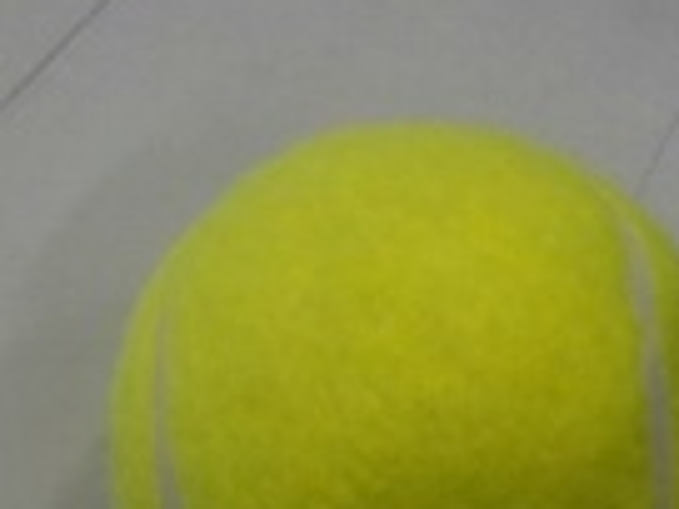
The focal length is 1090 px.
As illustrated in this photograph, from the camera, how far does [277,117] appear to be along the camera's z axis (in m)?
0.18

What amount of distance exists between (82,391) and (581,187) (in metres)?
0.08

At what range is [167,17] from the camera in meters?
0.18

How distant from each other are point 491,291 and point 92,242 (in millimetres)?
84

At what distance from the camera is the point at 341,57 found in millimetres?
186

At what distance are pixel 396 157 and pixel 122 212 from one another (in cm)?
7.1

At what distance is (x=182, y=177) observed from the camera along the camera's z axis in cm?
16.8

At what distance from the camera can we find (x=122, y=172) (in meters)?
0.17

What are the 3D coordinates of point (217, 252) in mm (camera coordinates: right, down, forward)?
(-11, 0, 102)

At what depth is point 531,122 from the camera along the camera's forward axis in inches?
7.38

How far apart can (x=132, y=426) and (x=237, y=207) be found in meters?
0.02

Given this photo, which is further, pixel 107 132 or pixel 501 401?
pixel 107 132

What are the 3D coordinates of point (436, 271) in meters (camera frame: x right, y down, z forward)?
(0.008, 0.002, 0.092)

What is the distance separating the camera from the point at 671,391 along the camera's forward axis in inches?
3.79

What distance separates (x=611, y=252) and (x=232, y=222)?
35 millimetres

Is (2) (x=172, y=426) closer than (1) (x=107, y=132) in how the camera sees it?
Yes

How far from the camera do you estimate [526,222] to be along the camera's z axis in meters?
0.10

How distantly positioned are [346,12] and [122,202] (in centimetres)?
5.6

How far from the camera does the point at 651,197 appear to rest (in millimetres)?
185

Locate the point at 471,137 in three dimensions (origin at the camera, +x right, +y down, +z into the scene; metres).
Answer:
(0.013, -0.012, 0.108)
